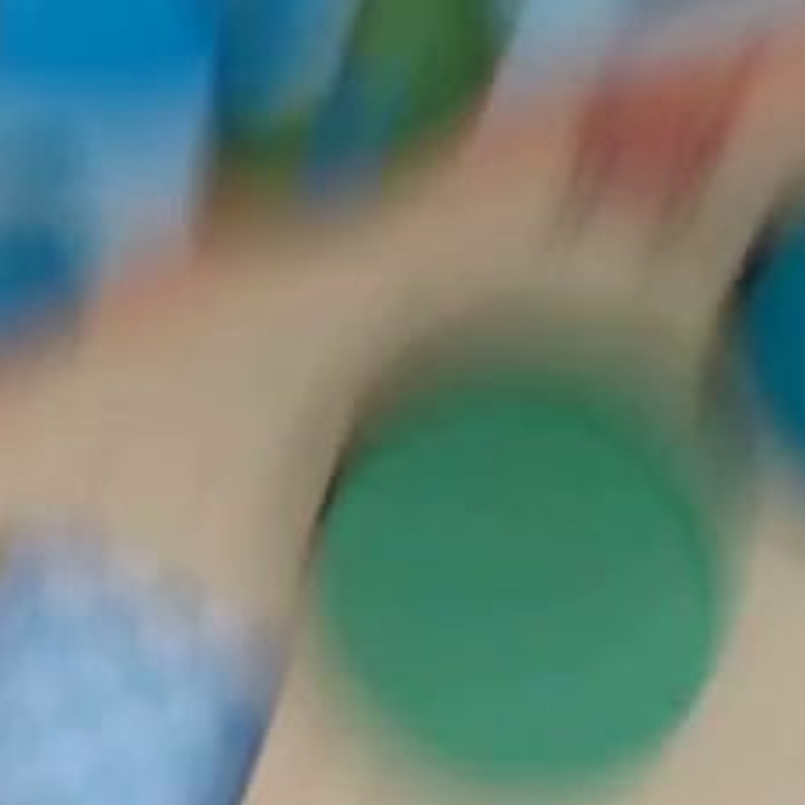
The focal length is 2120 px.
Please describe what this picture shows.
The picture is a blurry close-up of a round green object on a beige surface, with blurred blue, green, light blue and reddish shapes around it.
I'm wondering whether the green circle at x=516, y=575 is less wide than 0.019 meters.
no
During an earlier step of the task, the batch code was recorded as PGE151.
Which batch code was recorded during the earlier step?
The recorded batch code was PGE151.
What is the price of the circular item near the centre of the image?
The price of that item cannot be determined from the photo.
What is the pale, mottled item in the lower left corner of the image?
It cannot be identified with certainty, but it is a blurred light blue item with a mottled look.
